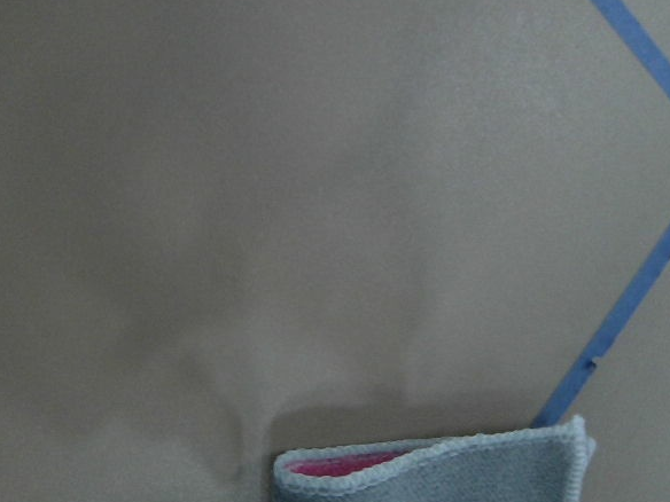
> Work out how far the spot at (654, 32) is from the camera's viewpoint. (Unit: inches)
8.1
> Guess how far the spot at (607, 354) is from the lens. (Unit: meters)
0.214
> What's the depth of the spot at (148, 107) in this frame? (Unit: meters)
0.153
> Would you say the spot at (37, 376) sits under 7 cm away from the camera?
no
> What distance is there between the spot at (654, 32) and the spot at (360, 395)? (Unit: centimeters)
17.7
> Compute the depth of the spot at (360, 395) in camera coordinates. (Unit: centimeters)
18.4
